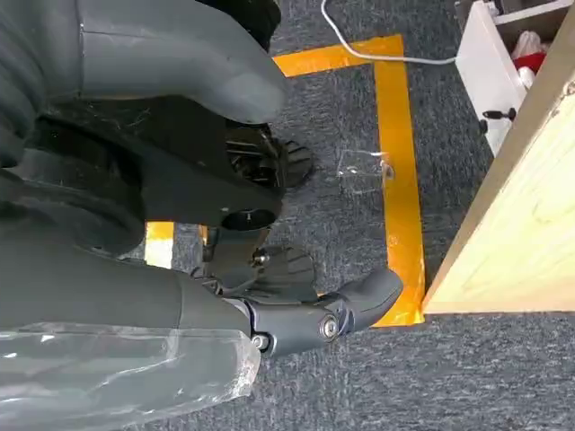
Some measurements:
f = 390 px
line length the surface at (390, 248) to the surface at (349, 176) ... 158 millimeters.
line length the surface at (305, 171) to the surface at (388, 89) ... 240 millimeters.
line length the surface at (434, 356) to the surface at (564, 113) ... 577 millimeters.
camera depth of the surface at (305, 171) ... 755 millimeters.
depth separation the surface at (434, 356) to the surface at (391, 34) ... 223 millimeters.
